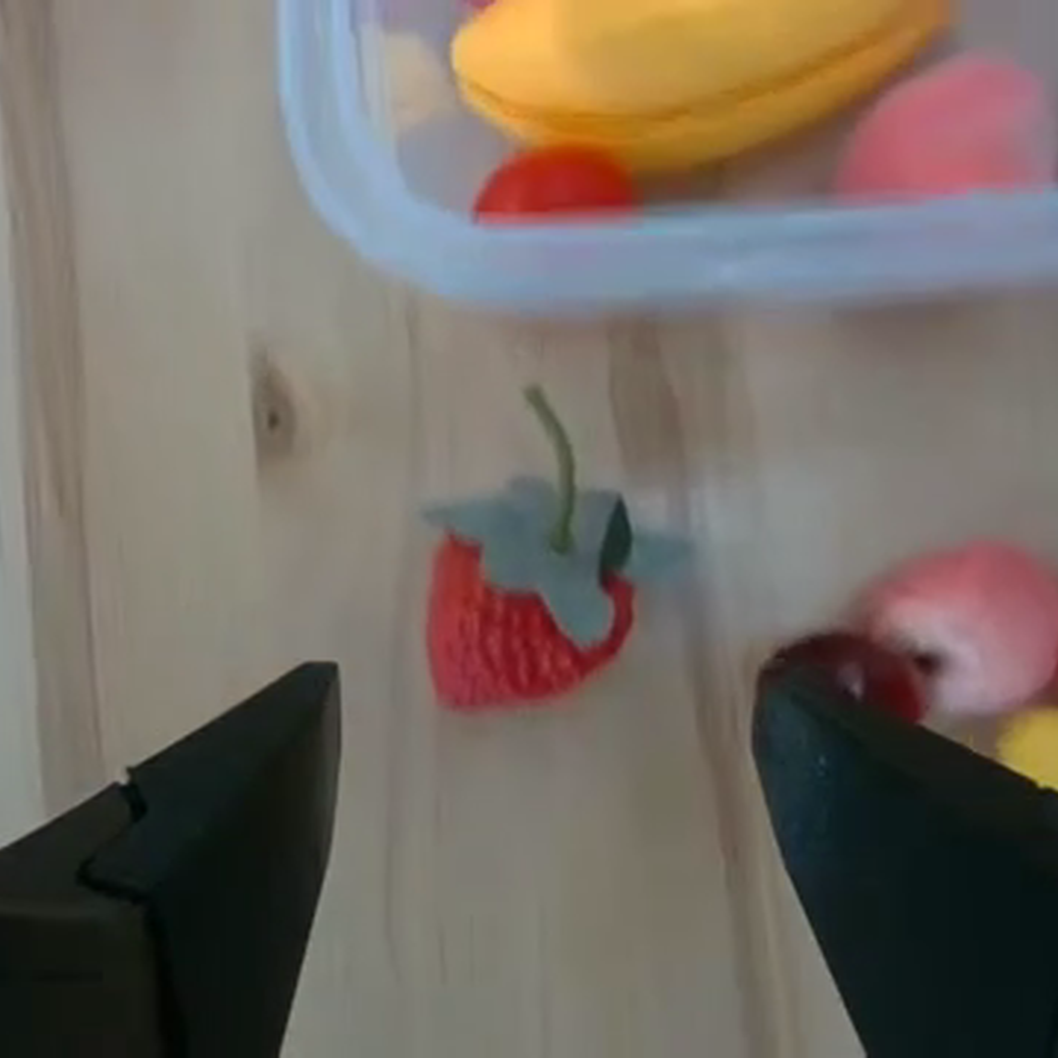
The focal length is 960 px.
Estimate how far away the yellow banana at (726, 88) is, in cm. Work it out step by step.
Physical size ≈ 6.3 cm
Endpoints: (459, 88), (871, 88)
Size in the image = 871 - 459 = 412 px
Depth = focal length · physical size / size in the image = 960 · 6.3 / 412 = 14.7 cm
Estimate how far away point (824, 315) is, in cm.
15.8
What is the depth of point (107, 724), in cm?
15.8
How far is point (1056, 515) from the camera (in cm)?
15.2
